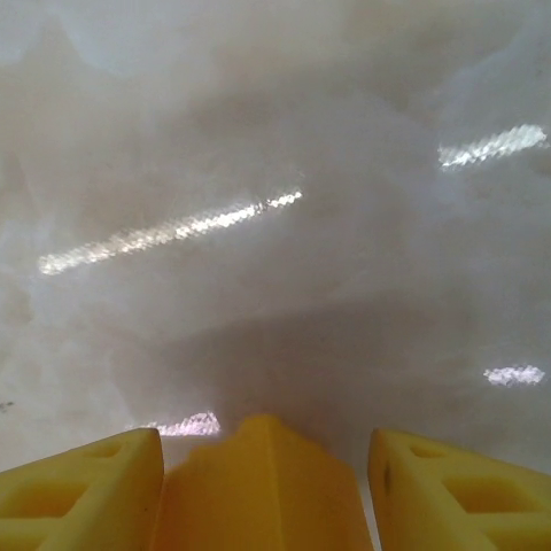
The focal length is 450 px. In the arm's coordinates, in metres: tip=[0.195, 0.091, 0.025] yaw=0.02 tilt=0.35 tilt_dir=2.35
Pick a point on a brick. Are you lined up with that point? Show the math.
Brick: at (260, 493)
Where the gripper would land: (266, 450)
Offset right in the picture ≈ 0.002 m
Offset up in the picture ≈ 0.002 m
Picture right, in the arm's axes = (cos(yaw), sin(yaw)) = (cos(0.02), sin(0.02)) = (1.000, 0.020)
Picture up, in the arm's axes = (-sin(yaw), cos(yaw)) = (-0.020, 1.000)
Move = offset right · picture right + offset up · picture up = 0.002 · (1.000, 0.020) + 0.002 · (-0.020, 1.000) = (0.002, 0.002) m
New position = tip + move = (0.195, 0.091) + (0.002, 0.002) = (0.197, 0.093) m
Length of the move = √(0.002² + 0.002²) = 0.003 m
Lined up (within 0.02 m)? 0.003 < 0.02, so yes
